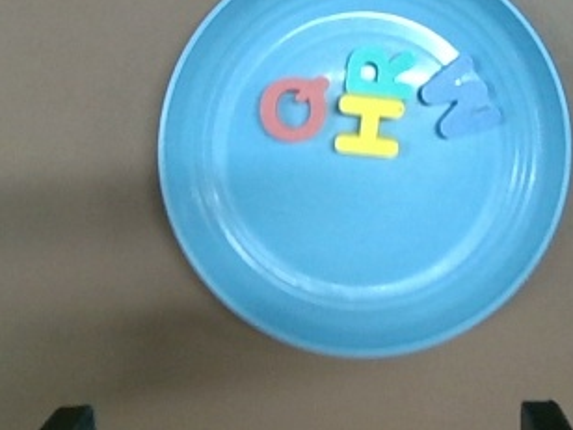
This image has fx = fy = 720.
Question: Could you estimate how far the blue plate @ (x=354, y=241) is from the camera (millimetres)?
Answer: approximately 364 mm

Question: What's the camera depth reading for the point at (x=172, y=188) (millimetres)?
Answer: approximately 347 mm

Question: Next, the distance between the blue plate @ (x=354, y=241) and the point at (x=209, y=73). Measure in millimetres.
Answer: approximately 109 mm

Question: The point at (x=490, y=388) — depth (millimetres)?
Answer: approximately 380 mm

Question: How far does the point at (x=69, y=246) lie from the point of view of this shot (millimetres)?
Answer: approximately 375 mm

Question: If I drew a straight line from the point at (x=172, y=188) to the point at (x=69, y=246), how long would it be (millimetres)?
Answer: approximately 67 mm

